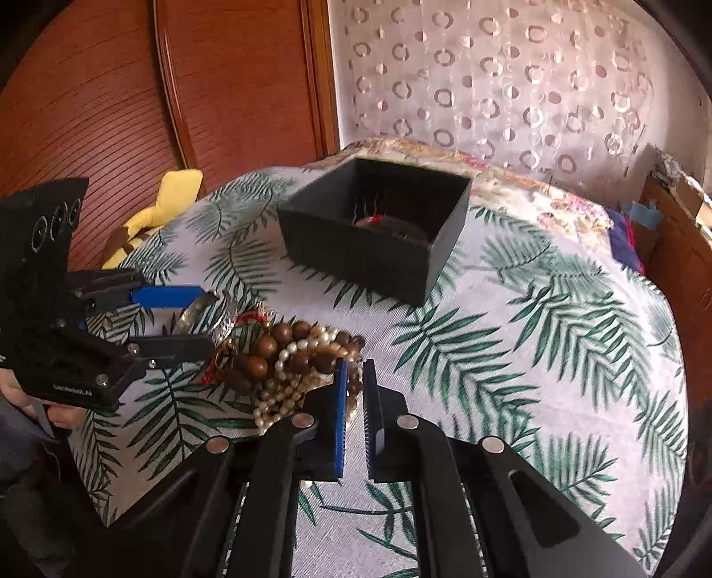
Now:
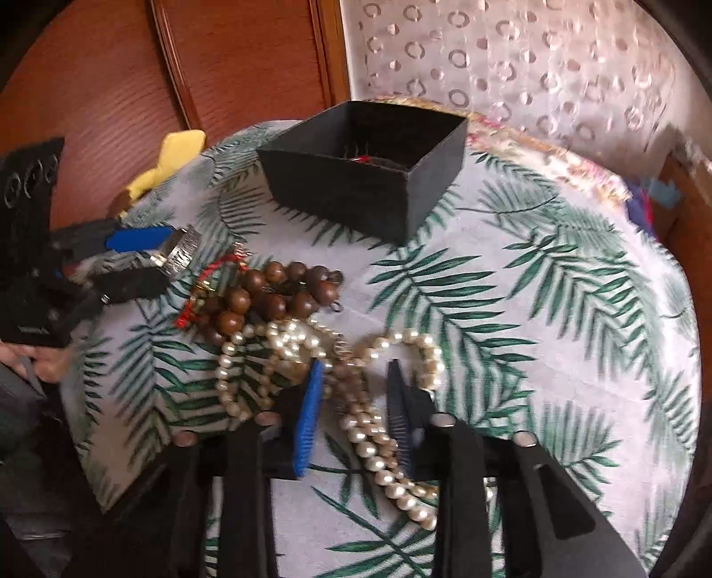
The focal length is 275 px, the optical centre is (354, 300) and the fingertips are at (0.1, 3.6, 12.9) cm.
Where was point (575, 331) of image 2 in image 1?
[572, 372]
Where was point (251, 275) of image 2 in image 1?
[278, 328]
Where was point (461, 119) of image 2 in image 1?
[466, 181]
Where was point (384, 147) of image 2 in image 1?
[393, 206]
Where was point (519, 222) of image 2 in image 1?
[518, 277]
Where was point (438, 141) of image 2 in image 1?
[449, 210]
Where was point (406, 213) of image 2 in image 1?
[425, 280]
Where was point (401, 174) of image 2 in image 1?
[425, 247]
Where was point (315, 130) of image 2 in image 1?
[328, 189]
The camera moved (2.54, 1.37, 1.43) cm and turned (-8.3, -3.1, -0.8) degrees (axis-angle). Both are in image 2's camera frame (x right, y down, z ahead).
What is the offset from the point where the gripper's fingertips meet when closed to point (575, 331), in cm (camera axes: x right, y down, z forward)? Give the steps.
Same point in image 1: (572, 372)
Lens distortion: too large to triangulate
Estimated depth ≈ 12.6 cm
Right of the camera ≈ 13.4 cm
Down from the camera ≈ 1.9 cm
From the fingertips = (right, down, depth) − fingertips = (13.4, 1.9, 12.6) − (0.1, 3.6, 12.9) = (13.3, -1.7, -0.3) cm
Would the fingertips close on that exact spot? no
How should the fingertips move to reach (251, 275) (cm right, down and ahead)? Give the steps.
Same point in image 1: (278, 328)
Lens distortion: too large to triangulate
Estimated depth ≈ 14.3 cm
Right of the camera ≈ -5.7 cm
Down from the camera ≈ -1.4 cm
From the fingertips = (right, down, depth) − fingertips = (-5.7, -1.4, 14.3) − (0.1, 3.6, 12.9) = (-5.8, -5.0, 1.4) cm
Would the fingertips close on that exact spot? no
